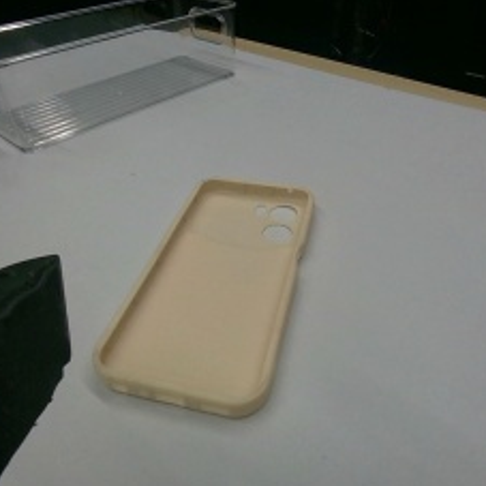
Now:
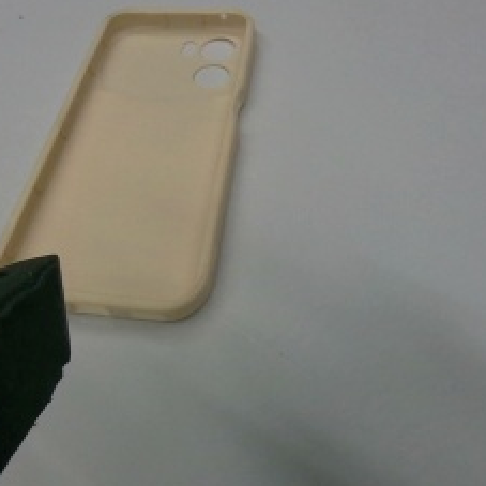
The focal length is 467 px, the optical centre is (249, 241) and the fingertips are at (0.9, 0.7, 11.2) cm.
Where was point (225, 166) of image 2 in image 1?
[287, 300]
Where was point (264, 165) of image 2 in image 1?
[318, 304]
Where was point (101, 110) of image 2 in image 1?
[189, 247]
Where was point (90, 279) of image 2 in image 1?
[170, 372]
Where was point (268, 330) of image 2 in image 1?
[315, 436]
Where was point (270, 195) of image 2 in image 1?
[322, 327]
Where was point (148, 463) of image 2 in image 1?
out of view
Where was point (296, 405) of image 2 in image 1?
out of view
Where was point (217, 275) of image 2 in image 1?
[274, 384]
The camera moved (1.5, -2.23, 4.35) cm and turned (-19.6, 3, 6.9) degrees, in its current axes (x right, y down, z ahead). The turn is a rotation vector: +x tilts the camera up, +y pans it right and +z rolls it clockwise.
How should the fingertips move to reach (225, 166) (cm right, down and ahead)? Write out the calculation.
Same point in image 1: (287, 300)
Lens distortion: small
With the camera's turn undone = (287, 300) rotated by (19.6, -3, -6.9) degrees = (260, 135)
Disparity in x = 260 - 225 = 35 px
Pixels from centre = 260 - 249 = 11 px
Depth = (focal length · move right - pixels from centre · move ahead) / disparity = (467 · 1.5 - 11 · 4.35) / 35 = (700.5 - 47.85) / 35 = 652.65 / 35 = 18.6 cm
Right of the camera = (x - centre x) · depth / focal length = (225 - 249) · 18.6 / 467 = -1.0 cm
Down from the camera = (y - centre y) · depth / focal length = (166 - 241) · 18.6 / 467 = -3.0 cm
Offset = (right, down, depth) - fingertips = (-1.0, -3.0, 18.6) - (0.9, 0.7, 11.2) = (-1.9, -3.7, 7.4) cm
Would closing now pinch that exact spot? no
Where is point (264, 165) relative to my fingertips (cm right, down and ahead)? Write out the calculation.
Same point in image 1: (318, 304)
Lens distortion: small
With the camera's turn undone = (318, 304) rotated by (19.6, -3, -6.9) degrees = (291, 135)
Disparity in y = 135 - 165 = -30 px
Pixels from centre = 135 - 241 = -106 px
Depth = (focal length · move down - pixels from centre · move ahead) / disparity = (467 · (-2.23) - (-106) · 4.35) / (-30) = (-1041.41 - (-461.1)) / (-30) = -580.31 / (-30) = 19.3 cm
Right of the camera = (x - centre x) · depth / focal length = (264 - 249) · 19.3 / 467 = 0.6 cm
Down from the camera = (y - centre y) · depth / focal length = (165 - 241) · 19.3 / 467 = -3.1 cm
Offset = (right, down, depth) - fingertips = (0.6, -3.1, 19.3) - (0.9, 0.7, 11.2) = (-0.3, -3.8, 8.1) cm
Would closing now pinch that exact spot? no
